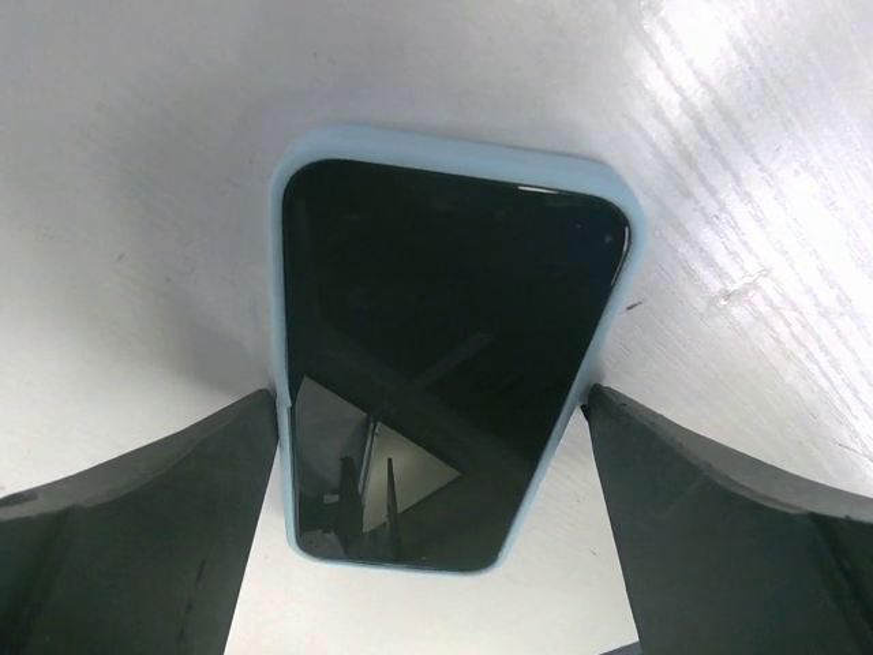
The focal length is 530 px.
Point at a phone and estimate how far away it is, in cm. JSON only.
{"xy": [450, 273], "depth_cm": 11.2}
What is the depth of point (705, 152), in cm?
10.5
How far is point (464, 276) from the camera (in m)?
0.113
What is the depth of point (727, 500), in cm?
7.8
